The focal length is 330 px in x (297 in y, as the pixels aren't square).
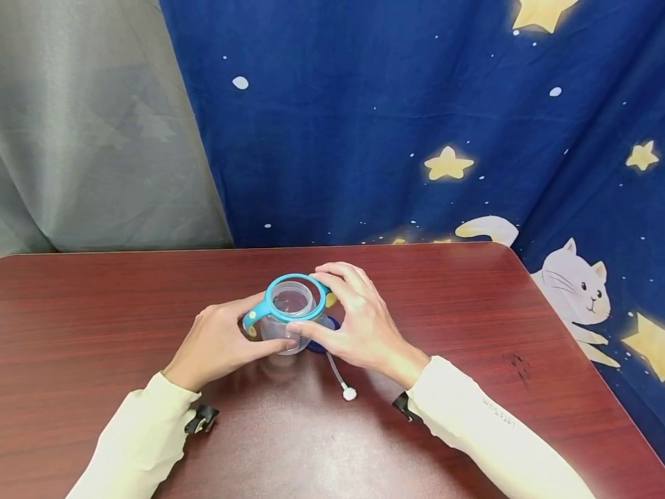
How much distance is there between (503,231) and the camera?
2.213ft

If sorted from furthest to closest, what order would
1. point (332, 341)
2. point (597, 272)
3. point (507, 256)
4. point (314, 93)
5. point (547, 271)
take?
point (507, 256), point (547, 271), point (597, 272), point (314, 93), point (332, 341)

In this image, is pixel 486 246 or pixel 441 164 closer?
pixel 441 164

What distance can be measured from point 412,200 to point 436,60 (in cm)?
25.4

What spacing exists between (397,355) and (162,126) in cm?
45.7

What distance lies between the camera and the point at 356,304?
34.7 centimetres

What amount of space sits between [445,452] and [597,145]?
564 mm

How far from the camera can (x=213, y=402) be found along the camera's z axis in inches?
17.93

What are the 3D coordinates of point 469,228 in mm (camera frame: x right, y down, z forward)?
(291, -49, 672)

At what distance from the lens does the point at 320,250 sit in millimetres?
669

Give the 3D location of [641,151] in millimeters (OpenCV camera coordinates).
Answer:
(427, -150, 422)

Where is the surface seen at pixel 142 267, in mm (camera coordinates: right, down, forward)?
(-330, 34, 598)

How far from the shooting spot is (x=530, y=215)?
0.650 meters

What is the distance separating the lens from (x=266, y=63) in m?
0.395

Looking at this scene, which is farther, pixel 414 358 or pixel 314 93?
pixel 314 93

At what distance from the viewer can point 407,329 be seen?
54.3 centimetres

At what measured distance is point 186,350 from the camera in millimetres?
364

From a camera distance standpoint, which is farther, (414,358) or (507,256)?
(507,256)

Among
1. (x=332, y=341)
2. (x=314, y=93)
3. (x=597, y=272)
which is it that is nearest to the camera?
(x=332, y=341)

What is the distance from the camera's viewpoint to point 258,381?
475mm

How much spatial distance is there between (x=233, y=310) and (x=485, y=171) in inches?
18.81

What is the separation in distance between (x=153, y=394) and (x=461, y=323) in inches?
18.09

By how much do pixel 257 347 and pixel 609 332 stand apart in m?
0.527
